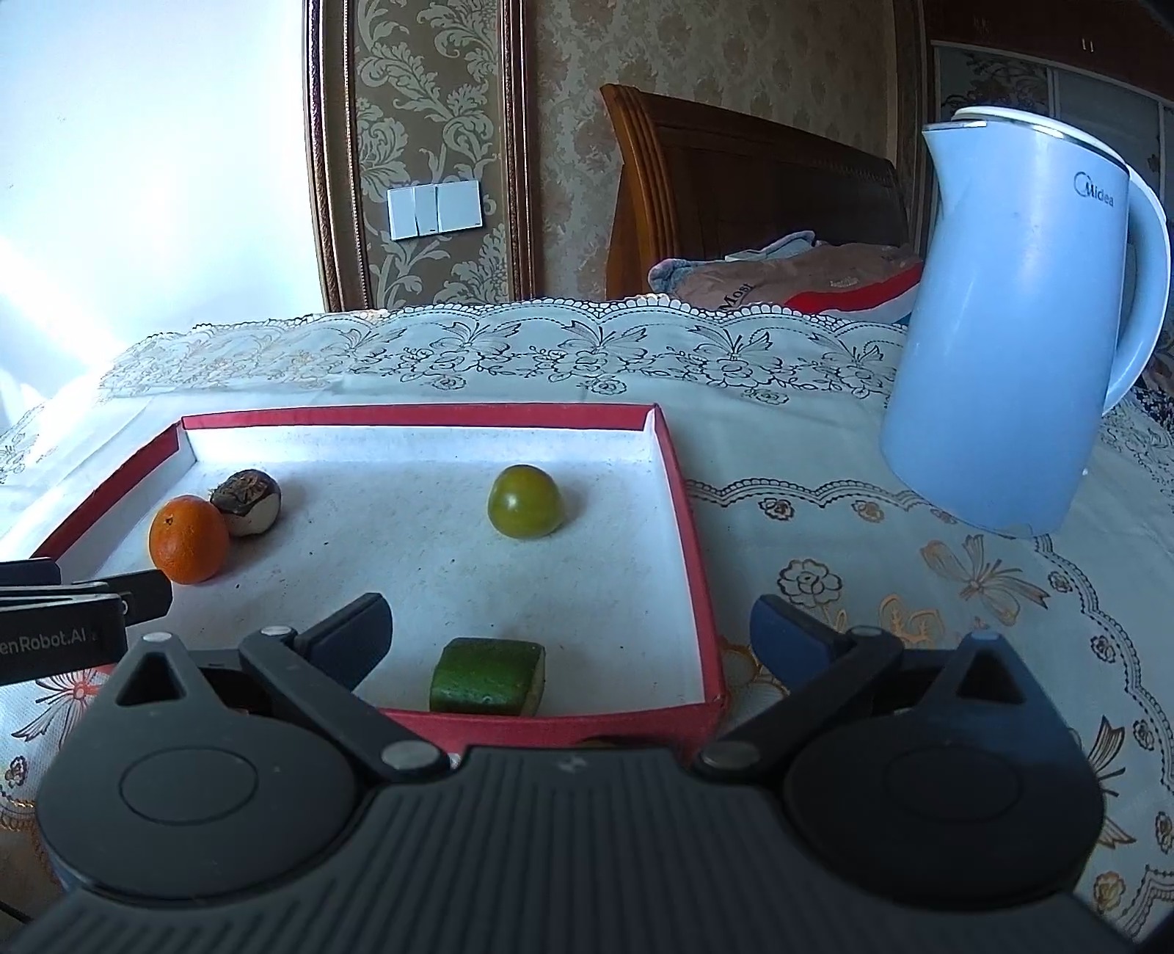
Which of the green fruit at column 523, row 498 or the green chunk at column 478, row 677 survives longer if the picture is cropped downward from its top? The green chunk
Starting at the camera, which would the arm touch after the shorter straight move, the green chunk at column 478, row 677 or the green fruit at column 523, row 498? The green chunk
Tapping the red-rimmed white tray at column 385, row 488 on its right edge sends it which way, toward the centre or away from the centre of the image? Away from the centre
